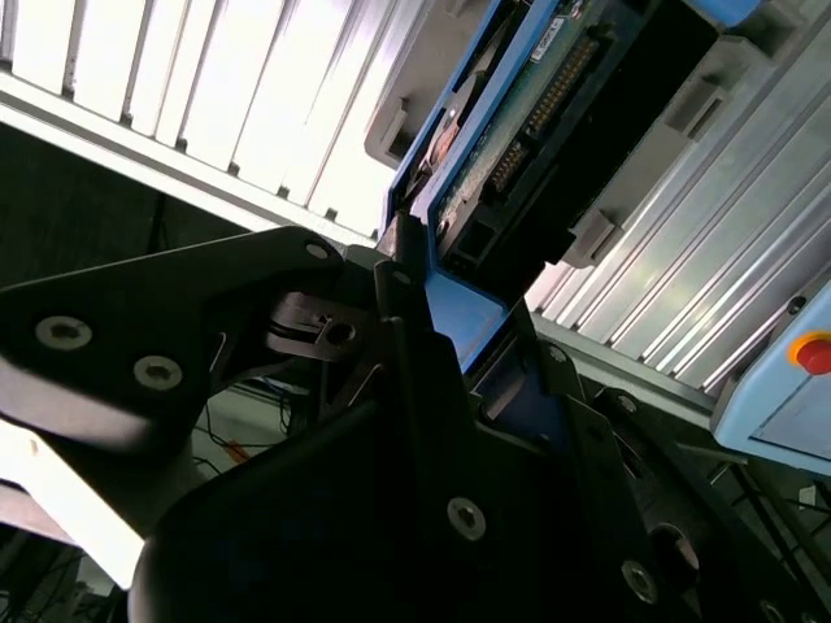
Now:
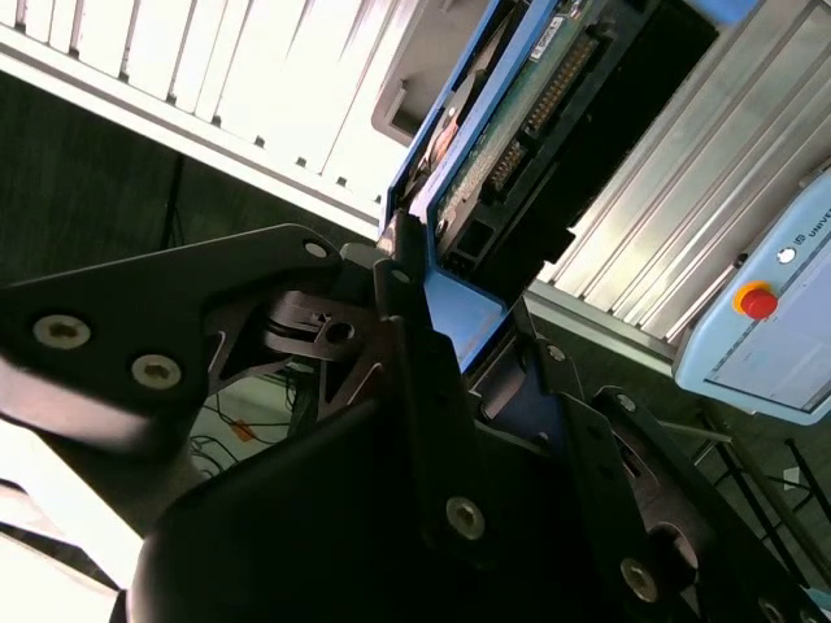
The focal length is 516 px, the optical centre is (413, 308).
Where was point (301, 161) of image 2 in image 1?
[284, 191]
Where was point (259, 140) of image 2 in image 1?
[232, 168]
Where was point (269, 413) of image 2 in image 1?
[262, 434]
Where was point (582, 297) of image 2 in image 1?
[609, 344]
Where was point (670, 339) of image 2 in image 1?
[708, 388]
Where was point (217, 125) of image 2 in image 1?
[182, 150]
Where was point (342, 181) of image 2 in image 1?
[331, 213]
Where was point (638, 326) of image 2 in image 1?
[672, 374]
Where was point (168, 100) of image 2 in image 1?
[123, 121]
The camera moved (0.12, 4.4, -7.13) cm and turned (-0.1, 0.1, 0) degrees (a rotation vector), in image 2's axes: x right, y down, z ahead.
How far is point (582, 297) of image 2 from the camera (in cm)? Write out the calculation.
Same point in image 1: (609, 344)
Lens distortion: small
Without the rotation = (609, 344) rotated by (0.1, -0.1, 0) degrees = (608, 343)
Shift in y = 343 - 297 = 46 px
Pixels from centre = 343 - 308 = 35 px
Depth = (focal length * move down - pixels from centre * move ahead) / shift = (516 * 4.4 - 35 * (-7.13)) / 46 = (2270.4 - (-249.55)) / 46 = 2519.95 / 46 = 54.8 cm
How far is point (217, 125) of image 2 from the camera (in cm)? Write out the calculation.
Same point in image 1: (182, 150)
Lens distortion: small
Without the rotation = (182, 150) rotated by (0.1, -0.1, 0) degrees = (181, 149)
Shift in x = 181 - 217 = -36 px
Pixels from centre = 181 - 413 = -232 px
Depth = (focal length * move right - pixels from centre * move ahead) / shift = (516 * 0.12 - (-232) * (-7.13)) / (-36) = (61.92 - 1654.16) / (-36) = -1592.24 / (-36) = 44.2 cm
